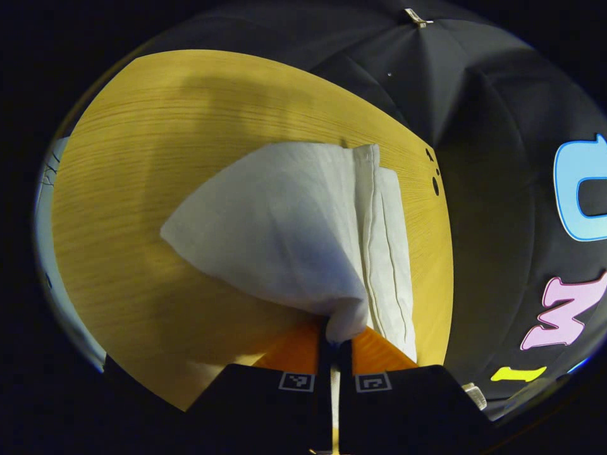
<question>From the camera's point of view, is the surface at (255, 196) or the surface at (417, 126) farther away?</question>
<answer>the surface at (417, 126)</answer>
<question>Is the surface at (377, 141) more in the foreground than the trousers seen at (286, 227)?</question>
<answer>no</answer>
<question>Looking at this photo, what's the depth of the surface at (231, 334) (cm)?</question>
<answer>10.2 centimetres</answer>
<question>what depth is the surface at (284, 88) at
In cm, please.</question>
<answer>14.0 centimetres</answer>
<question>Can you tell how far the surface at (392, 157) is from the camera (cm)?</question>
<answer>26.6 centimetres</answer>
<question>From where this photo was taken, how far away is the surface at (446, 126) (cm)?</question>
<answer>44.9 centimetres</answer>
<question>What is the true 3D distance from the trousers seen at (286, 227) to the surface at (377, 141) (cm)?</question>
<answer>20.8 centimetres</answer>
